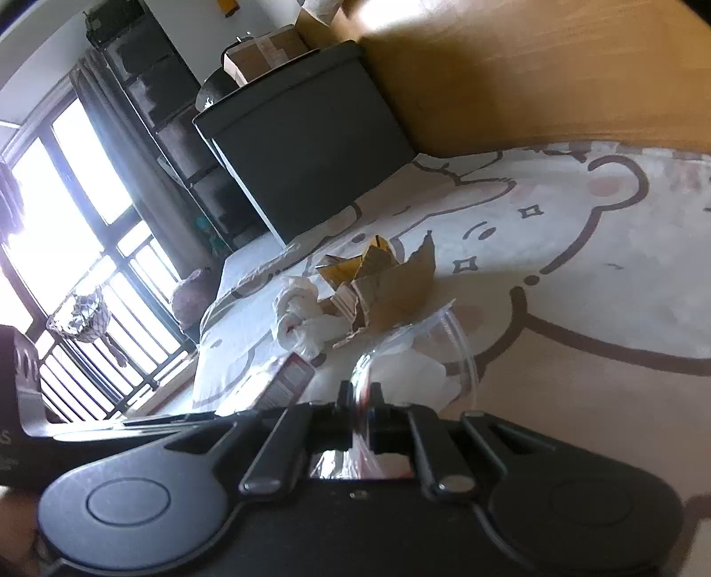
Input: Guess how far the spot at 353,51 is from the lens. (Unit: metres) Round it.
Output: 0.55m
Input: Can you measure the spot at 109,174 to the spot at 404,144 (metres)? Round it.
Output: 1.94m
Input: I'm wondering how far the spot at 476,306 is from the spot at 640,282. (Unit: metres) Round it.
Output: 0.13m
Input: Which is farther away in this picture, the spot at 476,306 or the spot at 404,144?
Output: The spot at 404,144
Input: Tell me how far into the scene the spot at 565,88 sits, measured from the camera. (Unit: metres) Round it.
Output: 0.29m
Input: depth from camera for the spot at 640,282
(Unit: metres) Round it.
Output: 0.17m
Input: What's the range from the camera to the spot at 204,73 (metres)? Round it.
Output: 1.00m
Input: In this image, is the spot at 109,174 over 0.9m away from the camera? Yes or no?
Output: Yes
